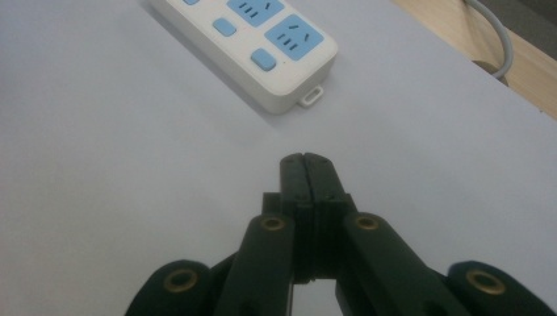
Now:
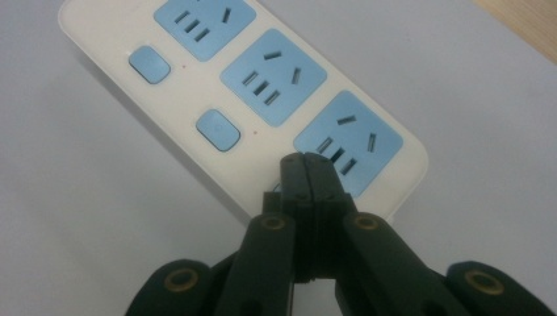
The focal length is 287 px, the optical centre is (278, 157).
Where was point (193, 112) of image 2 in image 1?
[211, 18]
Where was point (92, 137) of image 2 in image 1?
[146, 43]
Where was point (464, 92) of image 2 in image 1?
[370, 36]
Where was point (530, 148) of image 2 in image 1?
[408, 66]
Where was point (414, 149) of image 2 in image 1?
[330, 42]
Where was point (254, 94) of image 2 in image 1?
[244, 12]
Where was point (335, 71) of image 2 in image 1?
[289, 5]
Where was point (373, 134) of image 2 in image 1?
[308, 34]
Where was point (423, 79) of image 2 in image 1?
[346, 27]
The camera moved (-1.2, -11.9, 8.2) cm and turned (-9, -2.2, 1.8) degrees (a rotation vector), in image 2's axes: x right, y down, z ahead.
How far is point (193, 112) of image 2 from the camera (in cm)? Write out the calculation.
Same point in image 1: (211, 18)
Lens distortion: small
Without the rotation = (211, 18) rotated by (9, 2.2, -1.8) degrees = (211, -39)
Disparity in y = -39 - 112 = -151 px
Pixels from centre = -39 - 157 = -196 px
Depth = (focal length × move down - pixels from centre × move ahead) / disparity = (287 × (-11.9) - (-196) × 8.2) / (-151) = (-3415.3 - (-1607.2)) / (-151) = -1808.1 / (-151) = 12.0 cm
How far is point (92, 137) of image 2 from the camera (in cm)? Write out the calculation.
Same point in image 1: (146, 43)
Lens distortion: small
Without the rotation = (146, 43) rotated by (9, 2.2, -1.8) degrees = (145, -6)
Disparity in y = -6 - 137 = -143 px
Pixels from centre = -6 - 157 = -163 px
Depth = (focal length × move down - pixels from centre × move ahead) / disparity = (287 × (-11.9) - (-163) × 8.2) / (-143) = (-3415.3 - (-1336.6)) / (-143) = -2078.7 / (-143) = 14.5 cm
